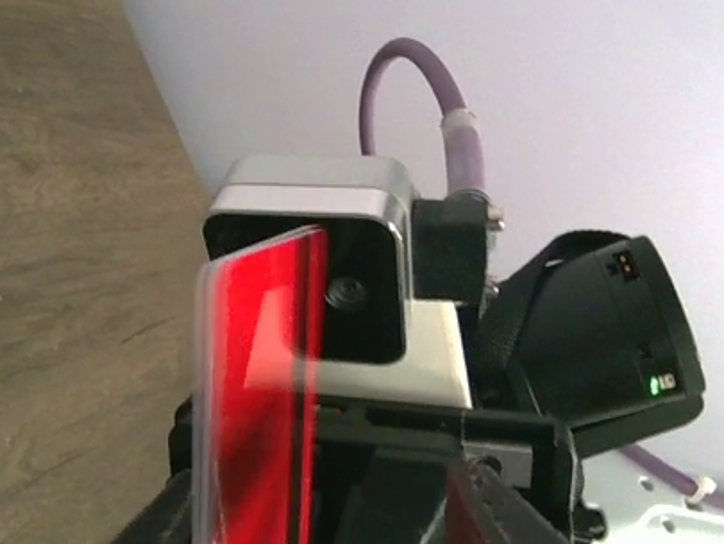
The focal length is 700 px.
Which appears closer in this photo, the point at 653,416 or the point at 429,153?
the point at 653,416

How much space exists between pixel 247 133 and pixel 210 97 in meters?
0.06

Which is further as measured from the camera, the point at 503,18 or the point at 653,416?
the point at 503,18

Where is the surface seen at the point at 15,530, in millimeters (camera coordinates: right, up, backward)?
(-200, -149, -397)

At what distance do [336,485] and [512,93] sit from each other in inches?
24.79

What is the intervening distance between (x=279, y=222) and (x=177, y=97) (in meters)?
0.73

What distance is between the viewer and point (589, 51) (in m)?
0.70

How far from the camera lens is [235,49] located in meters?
0.79

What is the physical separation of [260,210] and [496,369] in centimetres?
12.7

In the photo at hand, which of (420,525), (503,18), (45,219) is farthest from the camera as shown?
(503,18)

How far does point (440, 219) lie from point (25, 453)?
1.242 ft

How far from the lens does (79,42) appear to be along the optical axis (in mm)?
651

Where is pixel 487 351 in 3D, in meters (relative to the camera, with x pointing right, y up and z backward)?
(0.043, -0.027, -0.243)

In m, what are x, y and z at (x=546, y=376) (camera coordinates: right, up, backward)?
(0.061, -0.034, -0.235)

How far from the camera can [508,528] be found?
7.4 centimetres

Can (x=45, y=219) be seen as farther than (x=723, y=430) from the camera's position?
No

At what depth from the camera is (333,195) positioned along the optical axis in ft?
0.47

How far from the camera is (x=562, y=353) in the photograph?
0.770ft

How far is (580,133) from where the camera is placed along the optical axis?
0.71 meters

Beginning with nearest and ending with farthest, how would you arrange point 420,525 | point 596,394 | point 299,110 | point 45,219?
1. point 420,525
2. point 596,394
3. point 45,219
4. point 299,110

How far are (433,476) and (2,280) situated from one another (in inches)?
15.81

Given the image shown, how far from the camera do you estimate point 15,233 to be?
48.4cm

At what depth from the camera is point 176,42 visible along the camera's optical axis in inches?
31.75
